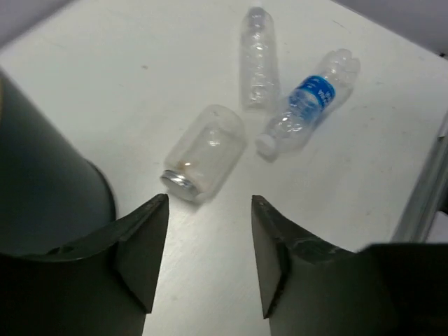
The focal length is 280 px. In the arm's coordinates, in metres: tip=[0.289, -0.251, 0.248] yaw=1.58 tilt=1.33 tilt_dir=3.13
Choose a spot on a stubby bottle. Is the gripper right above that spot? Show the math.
Stubby bottle: at (205, 153)
Where the gripper would land: (201, 260)
Offset right in the image ≈ 0.000 m
Offset up in the image ≈ 0.152 m
Image right, in the arm's axes = (cos(yaw), sin(yaw)) = (cos(1.58), sin(1.58)) = (-0.009, 1.000)
Image up, in the arm's axes = (-sin(yaw), cos(yaw)) = (-1.000, -0.009)
Move = offset right × image right + offset up × image up = 0.000 × (-0.009, 1.000) + 0.152 × (-1.000, -0.009) = (-0.152, -0.001) m
Goal = tip + move = (0.289, -0.251) + (-0.152, -0.001) = (0.137, -0.252) m
Distance to move = √((-0.152)² + (-0.001)²) = 0.152 m
Lined up (within 0.02 m)? 0.152 ≥ 0.02, so no
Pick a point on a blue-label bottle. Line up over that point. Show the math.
Blue-label bottle: at (308, 105)
Where the gripper would land: (201, 260)
Offset right in the image ≈ 0.156 m
Offset up in the image ≈ 0.227 m
Image right, in the arm's axes = (cos(yaw), sin(yaw)) = (cos(1.58), sin(1.58)) = (-0.009, 1.000)
Image up, in the arm's axes = (-sin(yaw), cos(yaw)) = (-1.000, -0.009)
Move = offset right × image right + offset up × image up = 0.156 × (-0.009, 1.000) + 0.227 × (-1.000, -0.009) = (-0.228, 0.154) m
Goal = tip + move = (0.289, -0.251) + (-0.228, 0.154) = (0.061, -0.097) m
Distance to move = √((-0.228)² + 0.154²) = 0.275 m
Lined up already (within 0.02 m)? 0.275 ≥ 0.02, so no
